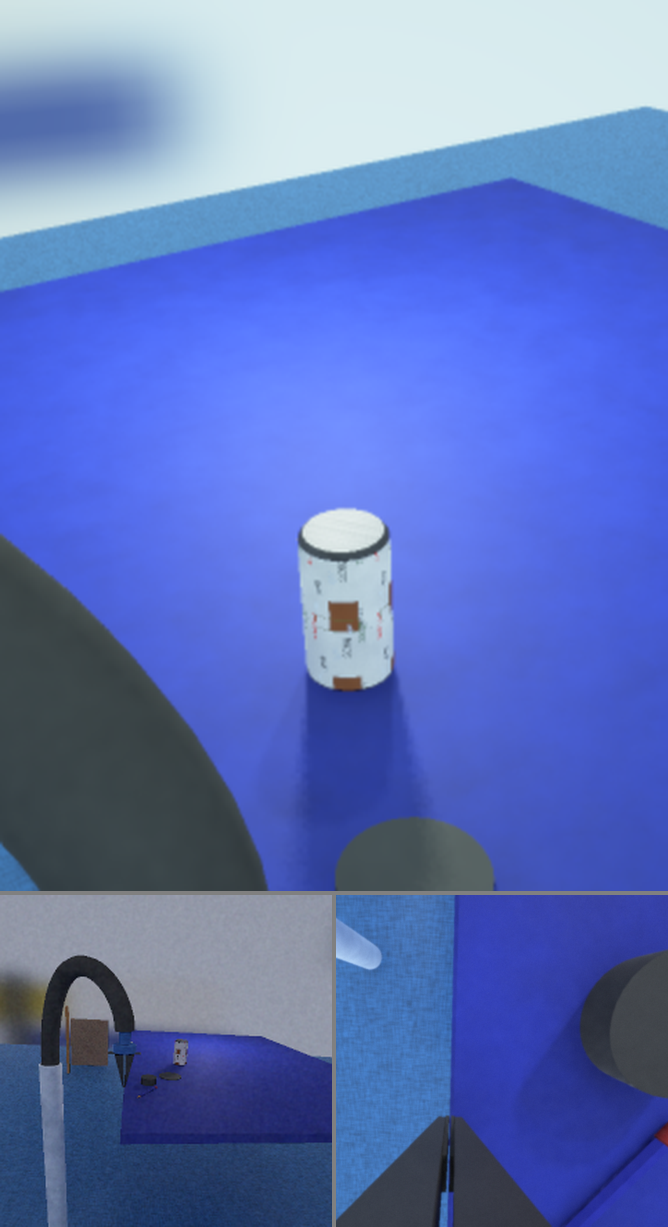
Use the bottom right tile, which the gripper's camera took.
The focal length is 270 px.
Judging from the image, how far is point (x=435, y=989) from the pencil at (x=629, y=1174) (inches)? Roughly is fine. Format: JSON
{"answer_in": 38}
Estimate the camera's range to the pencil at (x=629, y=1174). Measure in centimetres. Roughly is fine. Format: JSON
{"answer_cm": 16}
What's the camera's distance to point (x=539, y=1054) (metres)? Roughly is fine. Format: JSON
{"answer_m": 0.14}
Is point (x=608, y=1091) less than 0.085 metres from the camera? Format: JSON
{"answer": false}
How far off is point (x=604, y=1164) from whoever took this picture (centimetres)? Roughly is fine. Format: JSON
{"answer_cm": 16}
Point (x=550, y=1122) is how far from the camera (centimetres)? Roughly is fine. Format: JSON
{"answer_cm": 15}
